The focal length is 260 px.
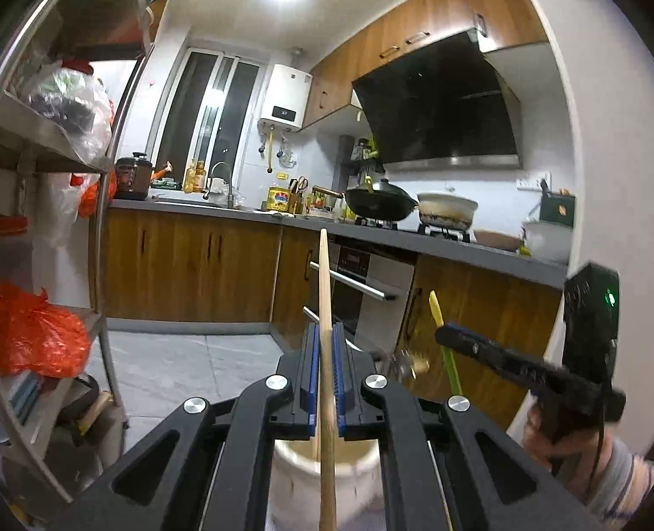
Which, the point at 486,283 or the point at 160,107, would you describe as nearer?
the point at 486,283

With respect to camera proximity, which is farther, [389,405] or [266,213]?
[266,213]

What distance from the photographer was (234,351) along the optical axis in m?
1.412

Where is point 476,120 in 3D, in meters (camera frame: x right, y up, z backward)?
(0.656, 0.636, -0.885)

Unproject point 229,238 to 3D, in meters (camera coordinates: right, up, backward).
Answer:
(-0.568, 0.158, -1.461)

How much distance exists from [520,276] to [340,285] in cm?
68.8

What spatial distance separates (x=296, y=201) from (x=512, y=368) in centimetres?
193.3

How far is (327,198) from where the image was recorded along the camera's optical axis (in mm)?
1940

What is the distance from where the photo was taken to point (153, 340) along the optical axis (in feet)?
4.105

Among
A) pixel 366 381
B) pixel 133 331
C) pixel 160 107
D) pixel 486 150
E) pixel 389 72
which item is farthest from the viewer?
pixel 160 107

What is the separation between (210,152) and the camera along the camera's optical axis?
6.167ft

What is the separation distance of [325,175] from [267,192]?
486 millimetres

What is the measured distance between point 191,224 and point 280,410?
149.1 centimetres

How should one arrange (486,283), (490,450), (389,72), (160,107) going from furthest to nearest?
(160,107), (389,72), (486,283), (490,450)

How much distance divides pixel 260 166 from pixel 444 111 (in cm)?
147.3

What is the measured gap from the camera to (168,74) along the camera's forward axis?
131.4 centimetres

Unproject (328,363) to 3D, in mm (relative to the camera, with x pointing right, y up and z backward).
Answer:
(1, -43, -111)

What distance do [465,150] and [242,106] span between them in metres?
1.843

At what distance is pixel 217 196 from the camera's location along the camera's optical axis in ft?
5.833

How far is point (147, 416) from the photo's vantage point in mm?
712

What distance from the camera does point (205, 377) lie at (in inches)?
43.11

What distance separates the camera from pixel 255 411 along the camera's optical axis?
0.064 meters
